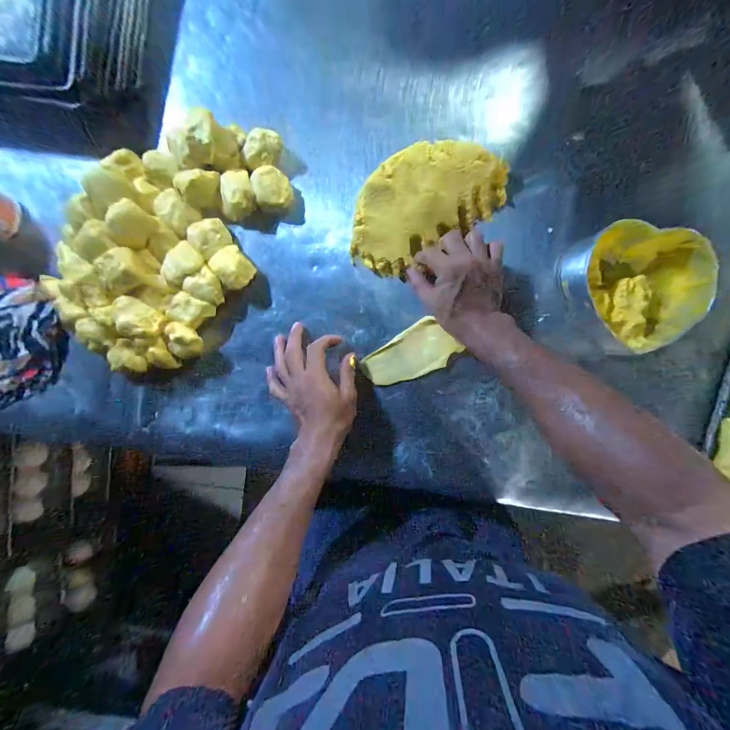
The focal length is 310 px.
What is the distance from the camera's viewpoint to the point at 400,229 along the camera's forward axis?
41.8cm

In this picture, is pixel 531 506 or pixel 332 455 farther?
pixel 531 506

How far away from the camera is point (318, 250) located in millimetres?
446

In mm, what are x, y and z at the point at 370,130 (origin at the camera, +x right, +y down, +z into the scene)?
(8, -326, 435)

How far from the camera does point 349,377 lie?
1.373ft

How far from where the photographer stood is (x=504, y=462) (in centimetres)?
43.7

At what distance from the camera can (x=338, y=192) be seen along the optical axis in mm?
442

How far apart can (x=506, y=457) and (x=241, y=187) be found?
51.1 cm

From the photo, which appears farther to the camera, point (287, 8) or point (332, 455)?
point (287, 8)

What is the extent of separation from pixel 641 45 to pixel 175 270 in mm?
645

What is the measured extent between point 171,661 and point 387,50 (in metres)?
0.717

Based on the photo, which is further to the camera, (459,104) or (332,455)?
(459,104)

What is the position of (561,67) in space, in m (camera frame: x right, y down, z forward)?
(0.250, -0.380, 0.398)

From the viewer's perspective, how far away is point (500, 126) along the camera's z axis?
16.58 inches

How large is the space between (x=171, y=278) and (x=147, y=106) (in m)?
0.276

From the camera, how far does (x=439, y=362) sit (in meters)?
0.441

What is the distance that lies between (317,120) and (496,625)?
1.960 feet

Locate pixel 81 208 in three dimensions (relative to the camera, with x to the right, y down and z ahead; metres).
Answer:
(-0.355, -0.196, 0.391)

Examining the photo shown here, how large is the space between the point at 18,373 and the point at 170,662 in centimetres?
44.9

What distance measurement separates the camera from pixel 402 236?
42.1 centimetres

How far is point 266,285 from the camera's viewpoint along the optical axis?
0.448 meters
